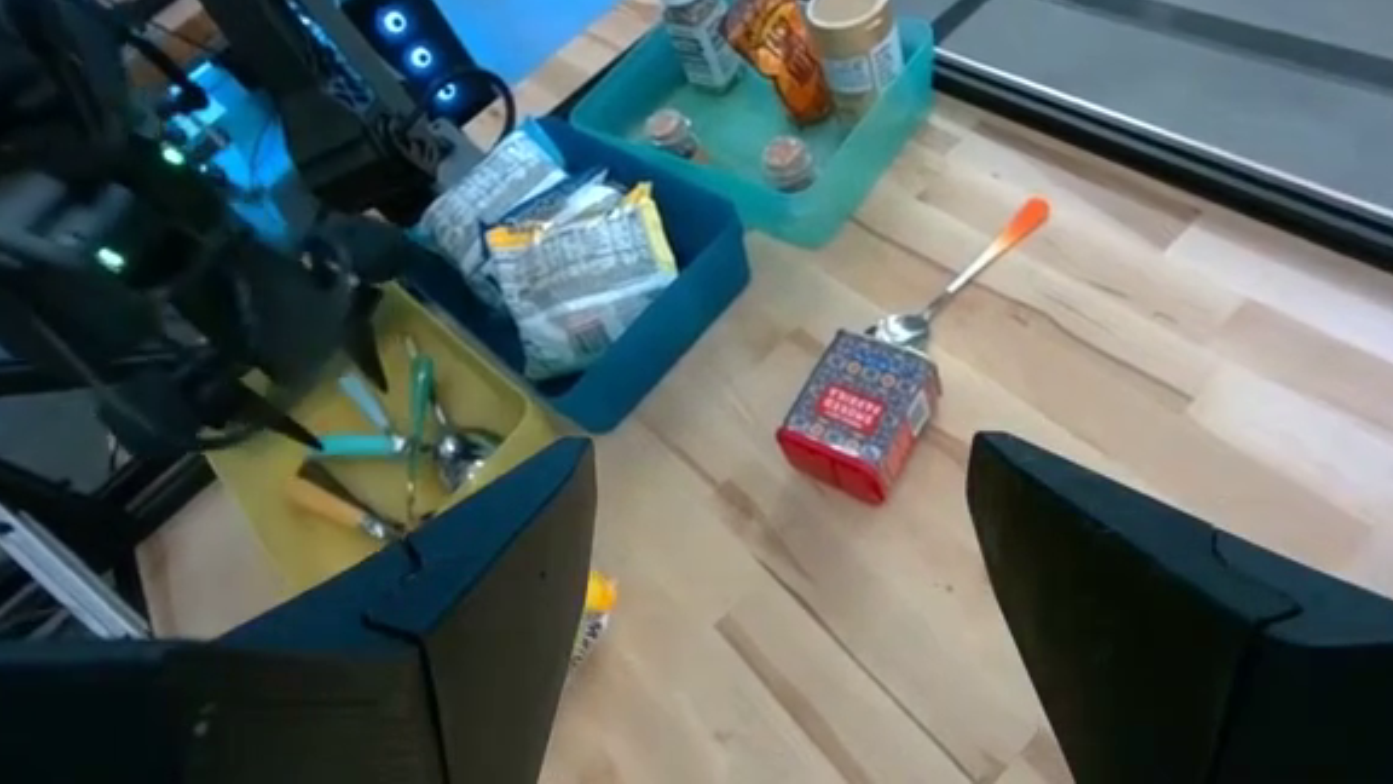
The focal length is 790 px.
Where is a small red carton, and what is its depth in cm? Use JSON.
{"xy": [864, 405], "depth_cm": 44.7}
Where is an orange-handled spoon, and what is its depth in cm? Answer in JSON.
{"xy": [903, 327], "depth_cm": 50.7}
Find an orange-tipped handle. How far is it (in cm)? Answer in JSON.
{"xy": [1031, 216], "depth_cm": 53.3}
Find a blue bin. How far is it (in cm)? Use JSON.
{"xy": [596, 395], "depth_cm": 51.5}
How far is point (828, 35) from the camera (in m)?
0.551
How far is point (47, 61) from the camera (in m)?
0.335
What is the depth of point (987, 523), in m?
0.112
